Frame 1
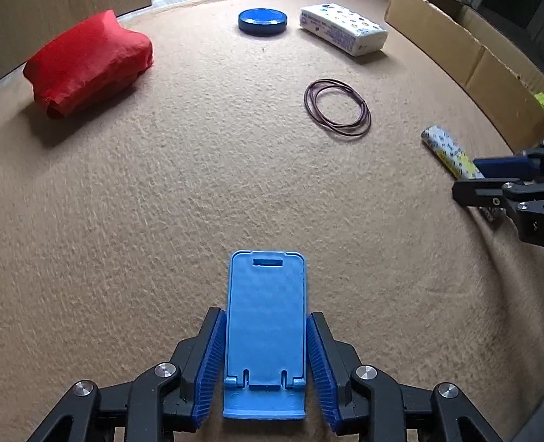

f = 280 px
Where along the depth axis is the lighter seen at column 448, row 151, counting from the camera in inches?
6.6 inches
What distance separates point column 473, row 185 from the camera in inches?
5.7 inches
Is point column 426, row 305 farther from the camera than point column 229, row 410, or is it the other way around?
point column 426, row 305
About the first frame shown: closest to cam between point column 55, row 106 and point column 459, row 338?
point column 459, row 338
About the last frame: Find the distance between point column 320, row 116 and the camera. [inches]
6.9 inches
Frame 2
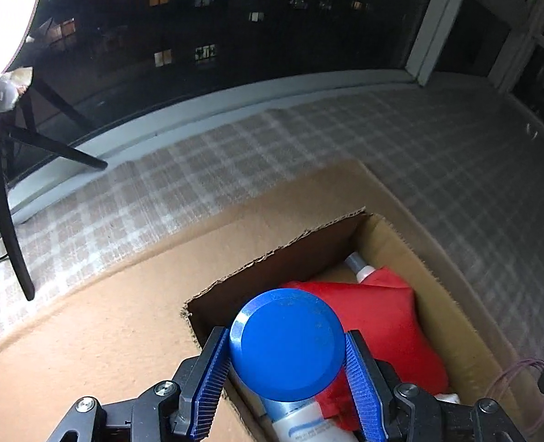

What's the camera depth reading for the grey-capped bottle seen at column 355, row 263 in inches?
9.5 inches
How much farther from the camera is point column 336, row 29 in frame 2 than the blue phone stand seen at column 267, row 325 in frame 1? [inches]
10.9 inches
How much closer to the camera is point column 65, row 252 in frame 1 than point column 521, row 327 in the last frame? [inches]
3.9 inches
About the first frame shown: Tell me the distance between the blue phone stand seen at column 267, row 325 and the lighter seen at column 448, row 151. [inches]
6.6 inches
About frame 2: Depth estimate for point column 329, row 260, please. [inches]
9.3 inches
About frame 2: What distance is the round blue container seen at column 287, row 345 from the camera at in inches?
4.0 inches
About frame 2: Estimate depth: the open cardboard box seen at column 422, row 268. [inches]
7.6 inches
